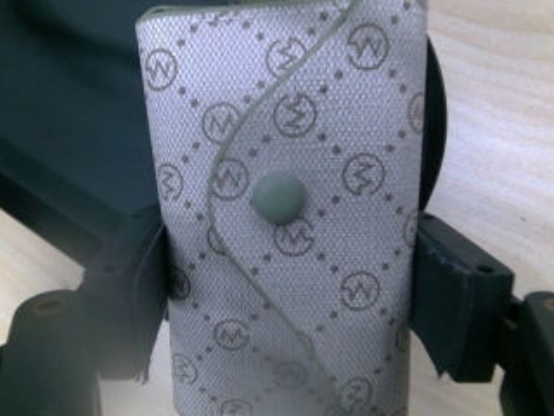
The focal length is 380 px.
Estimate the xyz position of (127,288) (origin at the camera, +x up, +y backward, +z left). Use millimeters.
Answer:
(-15, -66, 27)

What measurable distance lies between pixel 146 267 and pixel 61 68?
0.562ft

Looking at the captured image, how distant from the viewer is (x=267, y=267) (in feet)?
0.250

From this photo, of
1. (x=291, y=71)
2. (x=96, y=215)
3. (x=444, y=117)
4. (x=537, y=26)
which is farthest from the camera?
(x=96, y=215)

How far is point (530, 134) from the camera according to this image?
142 mm

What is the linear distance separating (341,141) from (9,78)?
0.217m

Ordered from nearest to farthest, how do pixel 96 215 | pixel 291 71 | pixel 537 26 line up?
1. pixel 291 71
2. pixel 537 26
3. pixel 96 215

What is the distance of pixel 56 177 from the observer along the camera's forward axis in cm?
19.3

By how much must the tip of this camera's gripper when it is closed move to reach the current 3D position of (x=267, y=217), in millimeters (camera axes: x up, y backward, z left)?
(5, 40, 1)

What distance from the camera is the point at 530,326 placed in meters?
0.064

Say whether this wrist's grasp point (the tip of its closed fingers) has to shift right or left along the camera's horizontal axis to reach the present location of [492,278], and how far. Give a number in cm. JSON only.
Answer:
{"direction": "right", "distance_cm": 3.8}

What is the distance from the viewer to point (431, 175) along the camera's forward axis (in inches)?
4.85

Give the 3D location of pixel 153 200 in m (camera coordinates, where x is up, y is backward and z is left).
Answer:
(0.004, -0.178, 0.060)

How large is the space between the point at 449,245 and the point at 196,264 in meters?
0.052

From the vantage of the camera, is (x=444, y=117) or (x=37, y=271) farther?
(x=37, y=271)

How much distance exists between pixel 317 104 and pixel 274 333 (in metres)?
0.047

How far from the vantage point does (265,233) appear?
7.5 cm

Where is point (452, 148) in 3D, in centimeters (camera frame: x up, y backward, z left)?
(2.3, -14.8, -6.6)

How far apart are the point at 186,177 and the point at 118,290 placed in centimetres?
2.5

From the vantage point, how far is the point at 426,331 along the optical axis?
0.082 metres

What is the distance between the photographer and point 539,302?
68 millimetres

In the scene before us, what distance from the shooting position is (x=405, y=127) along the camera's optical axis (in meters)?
0.072

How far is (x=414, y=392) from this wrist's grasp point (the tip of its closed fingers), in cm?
9.7

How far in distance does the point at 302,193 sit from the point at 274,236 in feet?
0.034

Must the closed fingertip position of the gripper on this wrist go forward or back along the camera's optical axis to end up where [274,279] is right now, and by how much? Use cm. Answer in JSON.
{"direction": "back", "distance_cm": 3.6}

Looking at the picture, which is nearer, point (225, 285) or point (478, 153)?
point (225, 285)

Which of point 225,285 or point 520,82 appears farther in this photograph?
point 520,82
